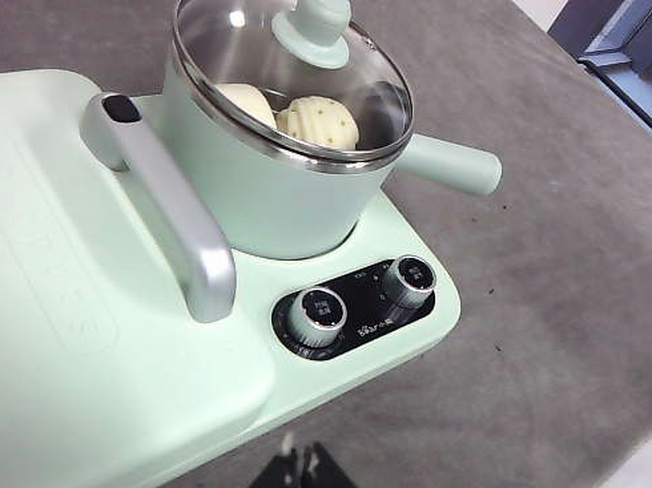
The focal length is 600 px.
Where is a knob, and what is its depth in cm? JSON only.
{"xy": [316, 313], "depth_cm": 35.7}
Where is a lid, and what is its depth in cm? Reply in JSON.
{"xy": [293, 49], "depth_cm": 33.9}
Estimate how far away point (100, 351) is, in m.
0.283
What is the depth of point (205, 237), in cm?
29.2
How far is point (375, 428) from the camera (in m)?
0.418
